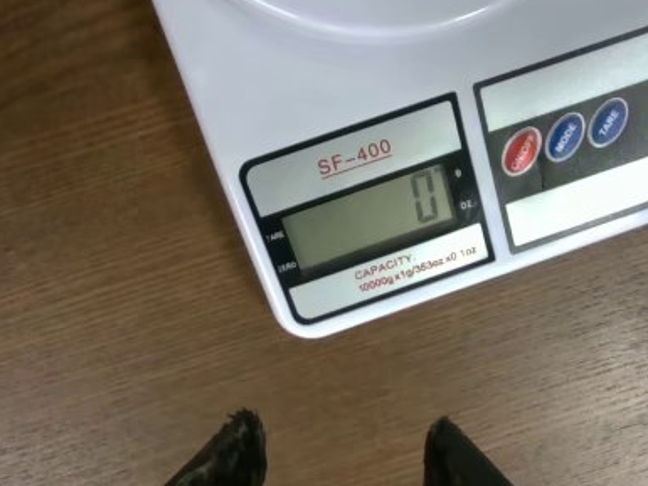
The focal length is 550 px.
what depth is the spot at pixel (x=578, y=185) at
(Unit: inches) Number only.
6.8

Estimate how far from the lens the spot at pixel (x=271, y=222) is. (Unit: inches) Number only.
6.6

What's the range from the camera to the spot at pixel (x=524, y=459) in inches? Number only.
8.1

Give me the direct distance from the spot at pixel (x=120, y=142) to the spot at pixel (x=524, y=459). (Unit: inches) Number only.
7.3

